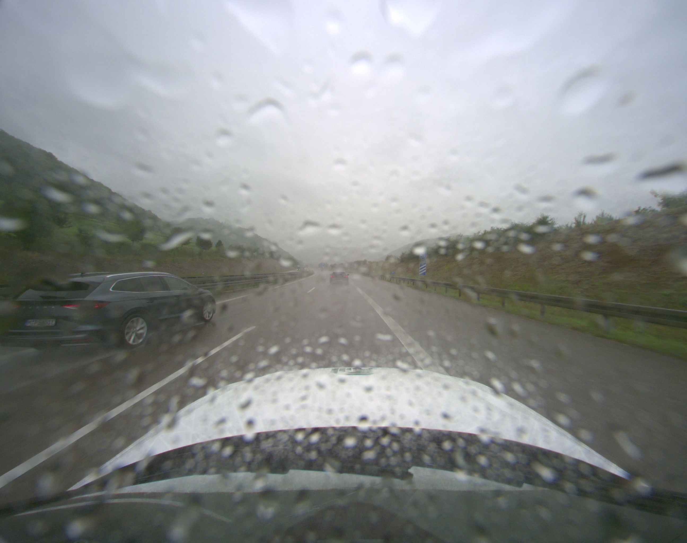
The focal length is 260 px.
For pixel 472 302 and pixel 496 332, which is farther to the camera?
pixel 472 302

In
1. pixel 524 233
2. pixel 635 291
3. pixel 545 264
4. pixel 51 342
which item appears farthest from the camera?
pixel 524 233

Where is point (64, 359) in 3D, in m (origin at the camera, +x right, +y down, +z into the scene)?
(-4.44, 1.38, 4.02)

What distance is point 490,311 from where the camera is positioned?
908cm

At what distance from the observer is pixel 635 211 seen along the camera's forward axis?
18.7m

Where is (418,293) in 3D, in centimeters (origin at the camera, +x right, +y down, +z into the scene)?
(689, 231, 2504)

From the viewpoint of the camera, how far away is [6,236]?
100 feet

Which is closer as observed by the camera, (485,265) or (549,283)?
(549,283)

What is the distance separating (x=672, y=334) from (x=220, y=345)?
10.8m

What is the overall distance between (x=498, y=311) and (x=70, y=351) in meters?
10.8

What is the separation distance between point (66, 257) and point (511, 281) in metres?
51.0

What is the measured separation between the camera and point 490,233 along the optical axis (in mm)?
27007

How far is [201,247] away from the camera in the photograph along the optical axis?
79.3 meters

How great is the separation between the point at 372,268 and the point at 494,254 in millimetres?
15676

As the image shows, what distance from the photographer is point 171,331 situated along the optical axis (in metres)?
6.57

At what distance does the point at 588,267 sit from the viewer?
488 inches

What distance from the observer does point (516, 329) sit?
633 cm

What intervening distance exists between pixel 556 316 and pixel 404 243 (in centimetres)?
1746

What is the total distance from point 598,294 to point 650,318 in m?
6.29

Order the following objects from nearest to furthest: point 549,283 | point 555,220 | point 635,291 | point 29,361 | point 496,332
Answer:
point 29,361 → point 496,332 → point 635,291 → point 549,283 → point 555,220

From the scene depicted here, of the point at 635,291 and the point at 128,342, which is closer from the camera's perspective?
the point at 128,342

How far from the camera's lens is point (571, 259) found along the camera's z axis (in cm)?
1434

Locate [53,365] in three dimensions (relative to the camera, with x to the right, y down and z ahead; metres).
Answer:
(-4.37, 1.40, 3.81)
